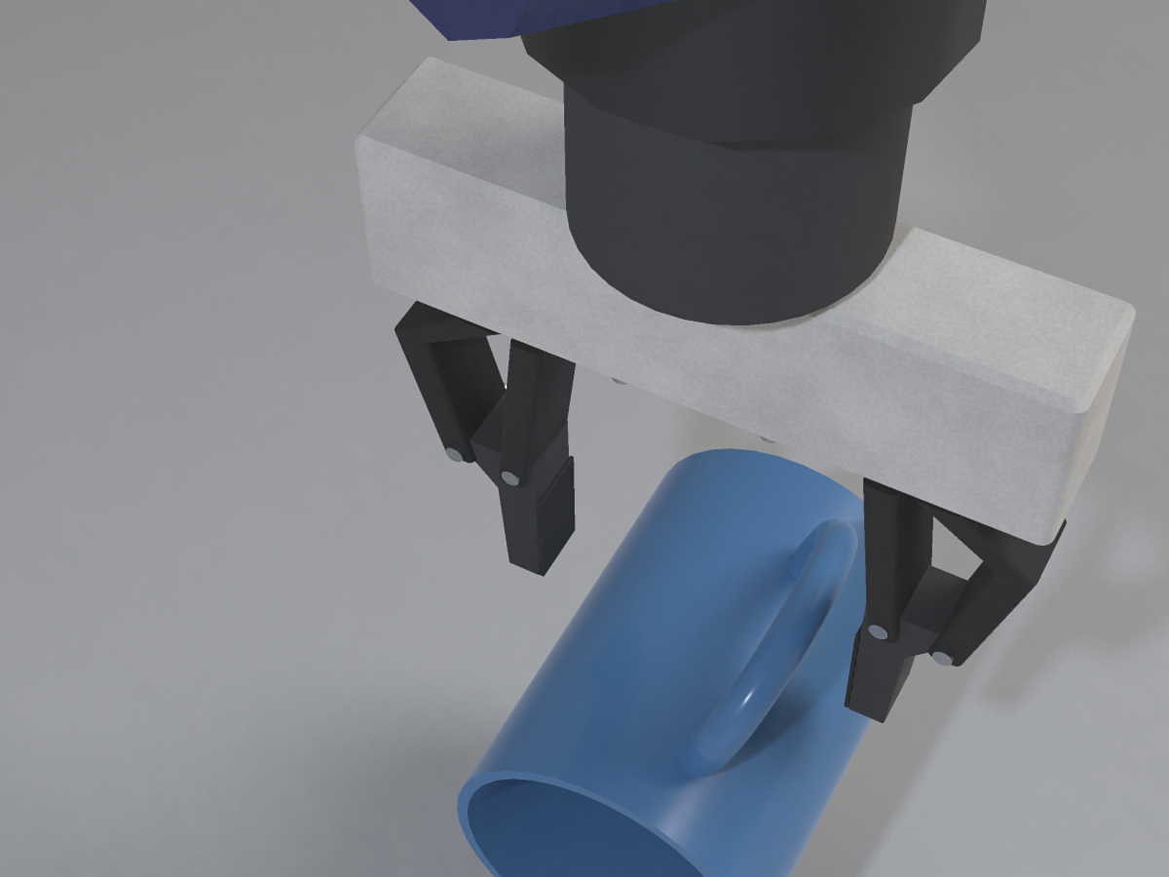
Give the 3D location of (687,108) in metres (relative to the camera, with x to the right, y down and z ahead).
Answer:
(0.016, -0.052, 0.339)

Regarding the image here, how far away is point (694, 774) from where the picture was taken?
0.49m

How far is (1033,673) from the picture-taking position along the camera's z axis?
0.68m

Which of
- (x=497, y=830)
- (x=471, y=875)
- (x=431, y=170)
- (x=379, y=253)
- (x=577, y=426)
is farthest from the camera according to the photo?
(x=577, y=426)

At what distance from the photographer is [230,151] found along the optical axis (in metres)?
0.94

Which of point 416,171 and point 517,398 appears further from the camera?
point 517,398

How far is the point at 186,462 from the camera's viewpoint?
0.76 meters

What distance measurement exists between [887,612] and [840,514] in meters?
0.08

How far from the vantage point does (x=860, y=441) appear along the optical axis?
41.7 centimetres

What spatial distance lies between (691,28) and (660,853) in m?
0.29

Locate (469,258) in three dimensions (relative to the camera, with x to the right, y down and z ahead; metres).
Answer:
(-0.024, -0.037, 0.436)

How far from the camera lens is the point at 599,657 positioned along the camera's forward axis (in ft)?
1.69

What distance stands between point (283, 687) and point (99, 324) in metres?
0.22

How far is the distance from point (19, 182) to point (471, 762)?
40.3 centimetres

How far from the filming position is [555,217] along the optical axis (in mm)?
414

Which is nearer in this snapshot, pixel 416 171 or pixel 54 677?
pixel 416 171

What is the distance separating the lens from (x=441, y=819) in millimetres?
626

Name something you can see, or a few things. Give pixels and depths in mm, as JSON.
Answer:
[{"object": "mug", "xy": [669, 681], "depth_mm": 506}]
